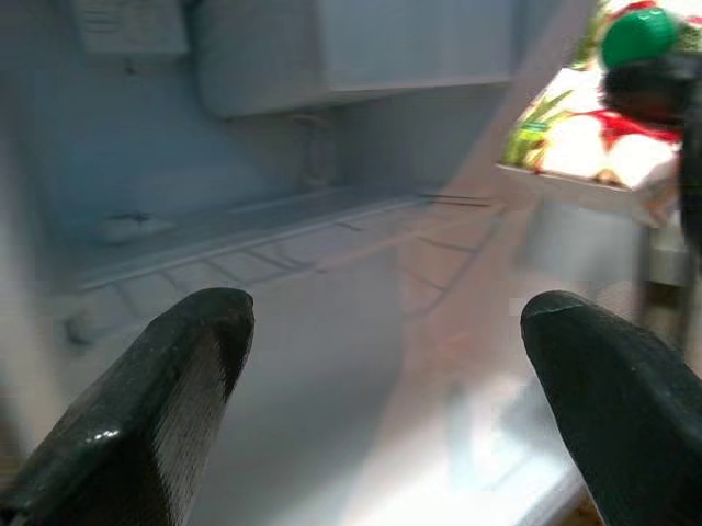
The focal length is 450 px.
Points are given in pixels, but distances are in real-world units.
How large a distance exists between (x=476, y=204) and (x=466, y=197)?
10 millimetres

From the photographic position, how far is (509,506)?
0.295 m

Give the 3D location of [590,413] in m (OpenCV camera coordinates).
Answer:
(0.040, 0.026, 0.075)

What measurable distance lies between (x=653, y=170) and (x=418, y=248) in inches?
9.62

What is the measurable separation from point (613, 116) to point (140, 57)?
1.187ft

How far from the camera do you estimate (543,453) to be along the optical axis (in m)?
0.326

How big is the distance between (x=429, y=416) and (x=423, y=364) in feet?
0.220

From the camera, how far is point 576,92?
20.6cm

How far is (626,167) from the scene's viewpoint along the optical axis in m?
0.179

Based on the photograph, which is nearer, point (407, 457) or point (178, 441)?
point (178, 441)

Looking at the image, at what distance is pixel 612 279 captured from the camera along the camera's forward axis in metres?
0.288

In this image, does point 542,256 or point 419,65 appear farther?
point 542,256

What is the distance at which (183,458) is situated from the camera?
68 mm

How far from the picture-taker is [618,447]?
6.8 cm

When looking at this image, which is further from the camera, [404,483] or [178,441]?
[404,483]

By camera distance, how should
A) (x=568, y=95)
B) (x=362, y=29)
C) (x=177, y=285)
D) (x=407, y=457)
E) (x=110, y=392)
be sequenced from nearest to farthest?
(x=110, y=392) → (x=568, y=95) → (x=362, y=29) → (x=177, y=285) → (x=407, y=457)

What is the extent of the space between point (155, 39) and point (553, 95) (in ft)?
1.046

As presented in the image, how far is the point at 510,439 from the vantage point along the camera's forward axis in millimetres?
343

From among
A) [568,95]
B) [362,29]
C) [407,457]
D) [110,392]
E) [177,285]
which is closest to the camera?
[110,392]

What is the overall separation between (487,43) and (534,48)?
3.4 centimetres

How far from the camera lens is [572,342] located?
0.082 meters

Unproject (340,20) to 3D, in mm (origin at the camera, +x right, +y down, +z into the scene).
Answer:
(-7, -132, 240)

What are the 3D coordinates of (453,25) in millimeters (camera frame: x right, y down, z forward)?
(66, -155, 289)
